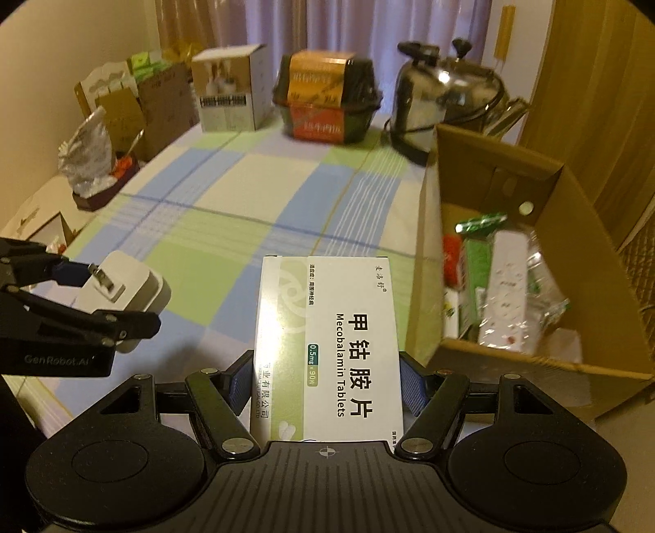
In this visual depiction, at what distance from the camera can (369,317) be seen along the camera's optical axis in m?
0.137

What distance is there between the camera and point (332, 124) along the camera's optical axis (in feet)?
1.684

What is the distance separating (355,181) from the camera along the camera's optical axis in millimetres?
478

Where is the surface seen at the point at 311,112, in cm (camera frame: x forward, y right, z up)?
(49.5, -2.8, 31.1)

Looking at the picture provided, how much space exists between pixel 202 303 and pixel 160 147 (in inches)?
45.19

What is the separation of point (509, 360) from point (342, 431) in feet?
0.364

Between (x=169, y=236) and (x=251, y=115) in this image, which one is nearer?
(x=169, y=236)

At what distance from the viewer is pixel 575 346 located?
231 mm

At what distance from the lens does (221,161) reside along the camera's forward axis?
0.521 meters

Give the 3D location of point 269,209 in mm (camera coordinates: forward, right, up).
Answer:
(433, -84, 109)

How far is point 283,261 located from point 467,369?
129 millimetres

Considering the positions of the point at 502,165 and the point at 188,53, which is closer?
the point at 502,165

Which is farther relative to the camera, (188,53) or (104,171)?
(188,53)

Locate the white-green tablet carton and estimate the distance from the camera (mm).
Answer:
(328,349), 130 mm

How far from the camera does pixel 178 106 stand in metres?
1.138

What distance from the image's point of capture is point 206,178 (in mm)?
486

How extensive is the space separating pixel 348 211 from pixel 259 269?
0.158m

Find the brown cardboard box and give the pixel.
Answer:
(430, 254)

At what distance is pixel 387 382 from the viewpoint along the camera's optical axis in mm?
124
